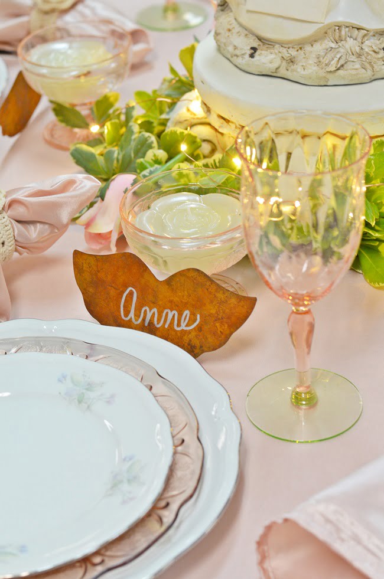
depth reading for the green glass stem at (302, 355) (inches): 25
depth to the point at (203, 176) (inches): 31
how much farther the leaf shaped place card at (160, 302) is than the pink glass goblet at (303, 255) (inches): 5
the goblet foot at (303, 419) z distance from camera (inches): 26
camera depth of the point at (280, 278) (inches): 24
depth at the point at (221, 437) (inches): 24
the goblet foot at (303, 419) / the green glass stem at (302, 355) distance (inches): 2
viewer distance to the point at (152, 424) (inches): 24
